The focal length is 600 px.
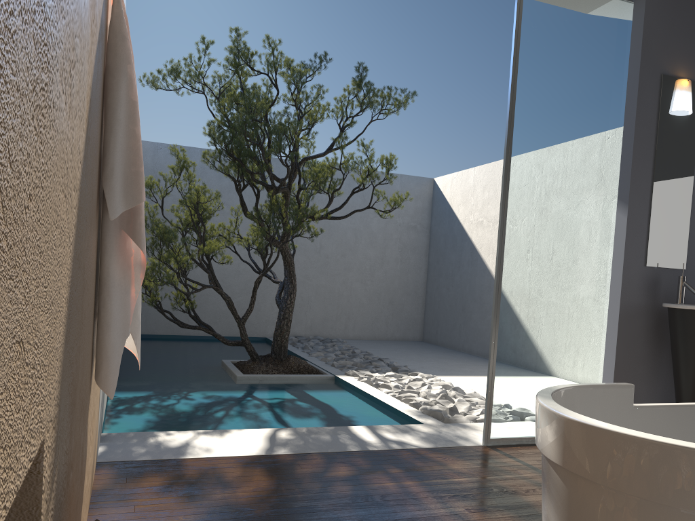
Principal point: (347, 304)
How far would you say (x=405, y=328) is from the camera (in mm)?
10086

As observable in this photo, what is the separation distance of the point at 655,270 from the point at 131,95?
11.4 feet

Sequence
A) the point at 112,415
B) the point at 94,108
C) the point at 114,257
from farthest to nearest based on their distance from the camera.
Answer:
the point at 112,415
the point at 114,257
the point at 94,108

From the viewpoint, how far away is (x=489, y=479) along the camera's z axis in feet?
10.3

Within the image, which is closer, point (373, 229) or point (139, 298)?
point (139, 298)

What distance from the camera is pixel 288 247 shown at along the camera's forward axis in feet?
20.8

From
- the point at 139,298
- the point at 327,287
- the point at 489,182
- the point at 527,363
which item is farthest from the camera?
the point at 327,287

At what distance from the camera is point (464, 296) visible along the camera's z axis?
900cm

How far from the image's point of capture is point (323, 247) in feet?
31.2

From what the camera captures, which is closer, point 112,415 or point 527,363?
point 527,363

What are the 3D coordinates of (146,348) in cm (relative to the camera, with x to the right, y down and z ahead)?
(-254, 56, 760)

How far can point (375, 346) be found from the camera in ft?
29.3

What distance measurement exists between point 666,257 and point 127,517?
3665 mm

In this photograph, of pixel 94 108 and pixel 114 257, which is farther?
pixel 114 257

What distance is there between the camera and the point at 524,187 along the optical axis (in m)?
3.80

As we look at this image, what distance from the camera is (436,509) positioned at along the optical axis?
2684 mm

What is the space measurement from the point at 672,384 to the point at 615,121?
72.9 inches

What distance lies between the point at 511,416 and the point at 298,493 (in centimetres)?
170

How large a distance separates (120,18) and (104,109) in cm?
32

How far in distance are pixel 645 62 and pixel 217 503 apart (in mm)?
3745

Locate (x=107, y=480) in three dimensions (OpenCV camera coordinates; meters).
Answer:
(-1.11, 0.82, 2.78)

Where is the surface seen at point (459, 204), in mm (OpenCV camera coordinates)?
(1723, -1536, 9264)

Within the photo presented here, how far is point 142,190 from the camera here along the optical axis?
7.17 ft
